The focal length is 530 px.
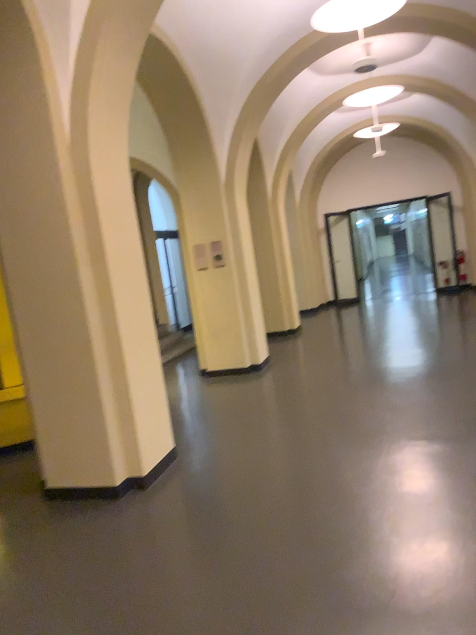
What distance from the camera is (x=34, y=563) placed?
9.18ft

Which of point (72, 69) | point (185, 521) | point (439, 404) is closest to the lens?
point (185, 521)

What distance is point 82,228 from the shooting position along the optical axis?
3400mm

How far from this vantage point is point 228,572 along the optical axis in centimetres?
246

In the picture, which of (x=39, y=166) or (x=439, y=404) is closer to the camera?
(x=39, y=166)

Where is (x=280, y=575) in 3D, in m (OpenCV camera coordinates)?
(0.19, 1.19, 2.38)

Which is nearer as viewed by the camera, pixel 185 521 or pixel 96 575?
pixel 96 575

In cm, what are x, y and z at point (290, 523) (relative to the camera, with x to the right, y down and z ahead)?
(28, 113, 281)

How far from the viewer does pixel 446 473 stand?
314 cm

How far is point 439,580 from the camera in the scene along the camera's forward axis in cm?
220

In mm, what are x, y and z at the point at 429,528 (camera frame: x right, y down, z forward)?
(939, 1065, 2588)

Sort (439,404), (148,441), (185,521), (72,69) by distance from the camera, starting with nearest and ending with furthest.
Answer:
1. (185,521)
2. (72,69)
3. (148,441)
4. (439,404)

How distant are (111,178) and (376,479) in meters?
2.57

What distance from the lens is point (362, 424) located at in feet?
13.6

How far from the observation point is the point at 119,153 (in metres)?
3.63

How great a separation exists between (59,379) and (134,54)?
2.20 meters

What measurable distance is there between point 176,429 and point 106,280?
5.43ft

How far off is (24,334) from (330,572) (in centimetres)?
244

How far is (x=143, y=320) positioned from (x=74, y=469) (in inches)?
43.9

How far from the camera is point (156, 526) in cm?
300

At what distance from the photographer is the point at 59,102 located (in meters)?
3.32

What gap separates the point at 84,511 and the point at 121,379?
848 millimetres
